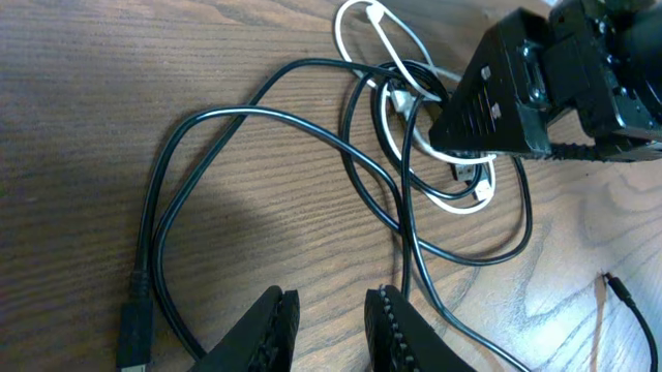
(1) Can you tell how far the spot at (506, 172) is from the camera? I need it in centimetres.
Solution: About 28.1 cm
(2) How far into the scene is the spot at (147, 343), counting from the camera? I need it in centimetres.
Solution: About 11.7 cm
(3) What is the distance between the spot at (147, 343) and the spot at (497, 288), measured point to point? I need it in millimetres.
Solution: About 206 mm
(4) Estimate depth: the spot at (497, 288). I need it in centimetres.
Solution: About 22.5 cm
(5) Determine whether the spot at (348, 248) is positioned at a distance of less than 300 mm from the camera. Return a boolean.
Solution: True
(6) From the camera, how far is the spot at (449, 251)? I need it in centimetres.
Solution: About 21.4 cm
